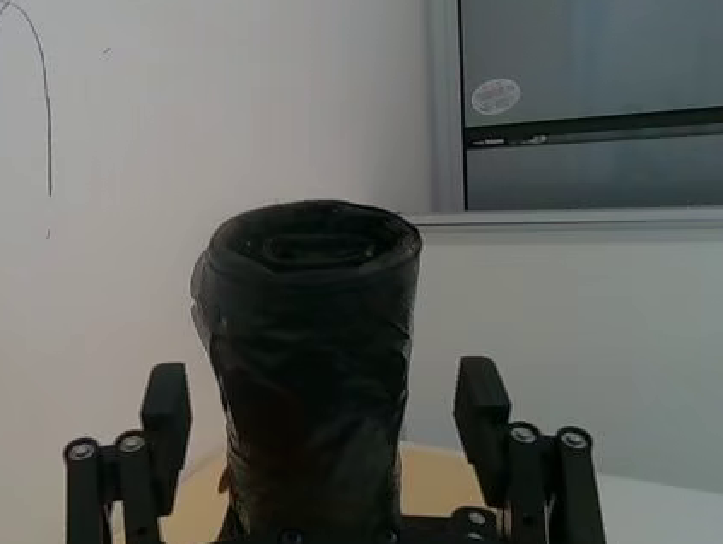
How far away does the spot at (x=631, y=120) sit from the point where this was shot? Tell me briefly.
Roughly 1042 millimeters.
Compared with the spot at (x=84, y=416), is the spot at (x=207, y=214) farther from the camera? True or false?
true
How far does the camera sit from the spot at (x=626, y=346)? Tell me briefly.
Looks like 773 millimeters.
